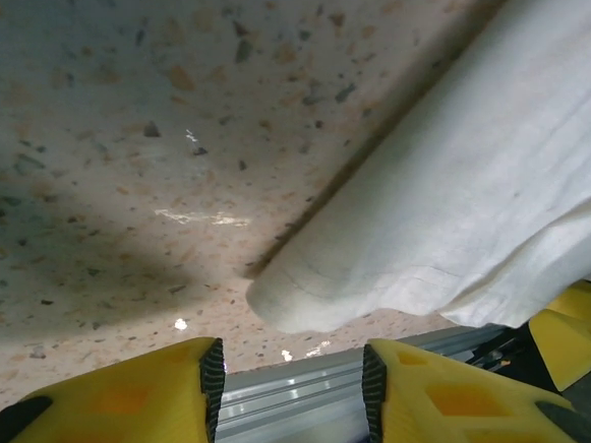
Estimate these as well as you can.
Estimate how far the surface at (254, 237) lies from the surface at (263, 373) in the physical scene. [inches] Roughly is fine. Approx. 4 inches.
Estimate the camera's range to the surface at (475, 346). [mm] Approx. 371 millimeters.
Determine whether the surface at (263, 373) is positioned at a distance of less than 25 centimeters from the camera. Yes.
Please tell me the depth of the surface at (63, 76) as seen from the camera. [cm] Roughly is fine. Approx. 4 centimeters.
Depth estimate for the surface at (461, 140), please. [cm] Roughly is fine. Approx. 8 centimeters.
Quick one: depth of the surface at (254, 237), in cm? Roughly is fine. Approx. 9 centimeters.
